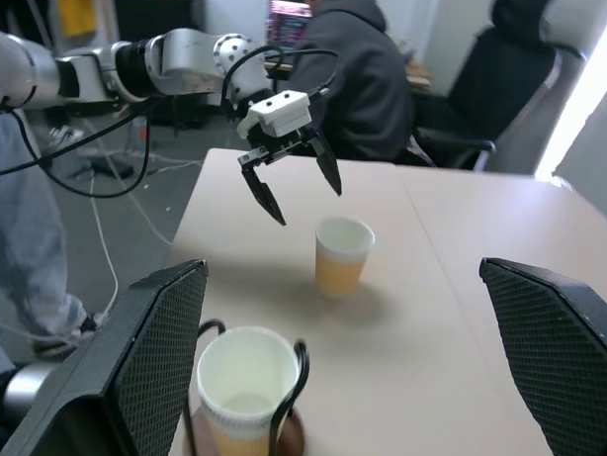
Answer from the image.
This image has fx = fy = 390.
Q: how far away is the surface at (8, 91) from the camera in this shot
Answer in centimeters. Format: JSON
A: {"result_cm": 36.9}
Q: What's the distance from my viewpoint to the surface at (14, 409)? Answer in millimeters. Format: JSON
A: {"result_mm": 440}
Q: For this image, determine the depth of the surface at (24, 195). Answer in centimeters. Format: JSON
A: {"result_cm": 88.6}
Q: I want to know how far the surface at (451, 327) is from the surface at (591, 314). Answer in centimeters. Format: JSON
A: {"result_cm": 43.1}
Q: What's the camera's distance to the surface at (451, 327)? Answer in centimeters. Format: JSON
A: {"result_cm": 46.7}
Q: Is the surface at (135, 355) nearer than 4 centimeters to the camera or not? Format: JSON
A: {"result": false}
